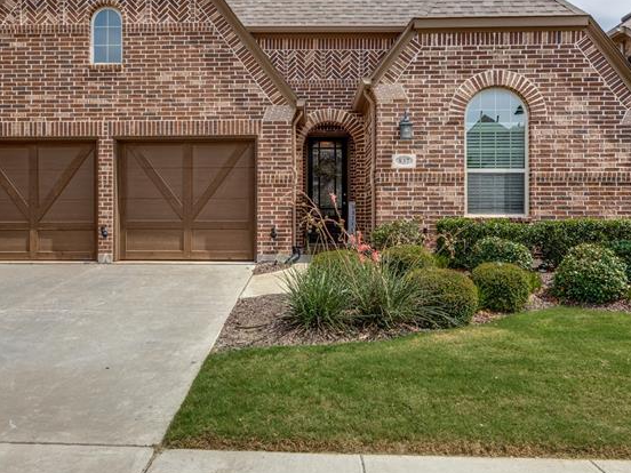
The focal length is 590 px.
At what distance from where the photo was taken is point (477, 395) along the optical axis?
5027 millimetres

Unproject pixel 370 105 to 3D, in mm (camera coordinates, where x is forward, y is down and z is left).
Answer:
(12626, -2810, -1174)

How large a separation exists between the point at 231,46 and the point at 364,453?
9475 millimetres

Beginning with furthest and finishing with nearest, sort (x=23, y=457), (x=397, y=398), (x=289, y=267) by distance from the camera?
1. (x=289, y=267)
2. (x=397, y=398)
3. (x=23, y=457)

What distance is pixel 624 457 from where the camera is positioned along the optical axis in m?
4.23

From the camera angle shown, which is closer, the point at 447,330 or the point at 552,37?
the point at 447,330

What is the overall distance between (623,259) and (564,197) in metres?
2.59

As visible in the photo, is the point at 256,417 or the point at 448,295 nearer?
the point at 256,417

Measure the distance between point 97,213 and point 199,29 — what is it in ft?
14.0

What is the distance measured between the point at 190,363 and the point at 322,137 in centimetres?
965

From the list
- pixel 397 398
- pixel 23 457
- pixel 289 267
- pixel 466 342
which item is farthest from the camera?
pixel 289 267

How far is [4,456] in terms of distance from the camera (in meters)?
4.00

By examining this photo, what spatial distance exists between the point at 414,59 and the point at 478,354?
741cm

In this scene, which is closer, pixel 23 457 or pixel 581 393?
pixel 23 457

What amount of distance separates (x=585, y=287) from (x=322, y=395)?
496 centimetres

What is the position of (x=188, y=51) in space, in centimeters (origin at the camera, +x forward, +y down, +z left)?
(1171, -373, 258)

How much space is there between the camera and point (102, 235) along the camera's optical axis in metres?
11.7

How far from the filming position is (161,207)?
1198cm

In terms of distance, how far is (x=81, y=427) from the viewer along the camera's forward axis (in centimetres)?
449

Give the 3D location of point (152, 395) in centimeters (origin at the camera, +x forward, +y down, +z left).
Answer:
(513, 138, 142)

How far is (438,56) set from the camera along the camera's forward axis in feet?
38.5

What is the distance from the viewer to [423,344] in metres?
6.31

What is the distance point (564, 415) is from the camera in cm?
474
